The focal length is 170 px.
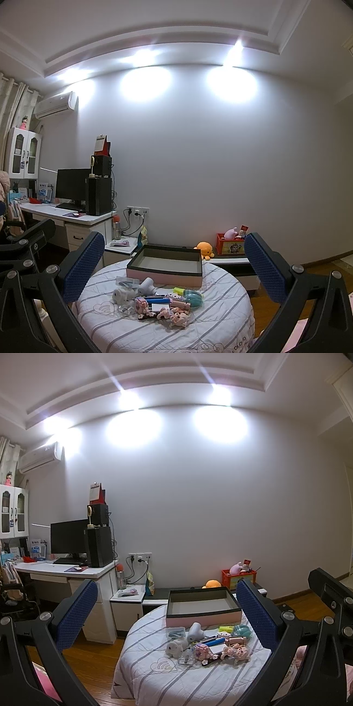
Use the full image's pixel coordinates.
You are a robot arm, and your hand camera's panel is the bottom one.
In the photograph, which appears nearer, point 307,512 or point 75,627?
point 75,627

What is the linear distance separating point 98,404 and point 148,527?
162.1cm

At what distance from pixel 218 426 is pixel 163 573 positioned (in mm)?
1803

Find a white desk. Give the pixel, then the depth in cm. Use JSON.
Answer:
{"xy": [66, 575], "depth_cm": 115.0}

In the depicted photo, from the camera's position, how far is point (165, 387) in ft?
4.398

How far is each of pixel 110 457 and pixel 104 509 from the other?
0.658 meters

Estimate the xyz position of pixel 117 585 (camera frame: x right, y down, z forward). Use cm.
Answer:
(-58.8, 56.5, 152.4)

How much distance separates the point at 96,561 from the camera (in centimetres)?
135.6

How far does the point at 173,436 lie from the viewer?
1.682m

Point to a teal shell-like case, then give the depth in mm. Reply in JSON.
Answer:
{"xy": [242, 630], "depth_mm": 413}

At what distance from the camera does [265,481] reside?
169.9 cm

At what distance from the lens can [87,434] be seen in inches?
66.14

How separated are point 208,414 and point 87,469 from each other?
1.609 m

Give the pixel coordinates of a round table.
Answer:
[159, 681]

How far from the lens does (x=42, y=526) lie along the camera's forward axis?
1.692 m

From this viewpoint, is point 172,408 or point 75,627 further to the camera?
point 172,408

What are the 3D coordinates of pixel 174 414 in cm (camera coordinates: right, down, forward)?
(0.2, -139.5, 168.0)

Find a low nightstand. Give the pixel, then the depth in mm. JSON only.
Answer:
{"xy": [127, 597], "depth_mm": 1373}

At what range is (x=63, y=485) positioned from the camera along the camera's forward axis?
5.534 feet

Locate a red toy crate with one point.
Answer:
(239, 577)

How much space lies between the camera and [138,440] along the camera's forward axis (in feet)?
5.513
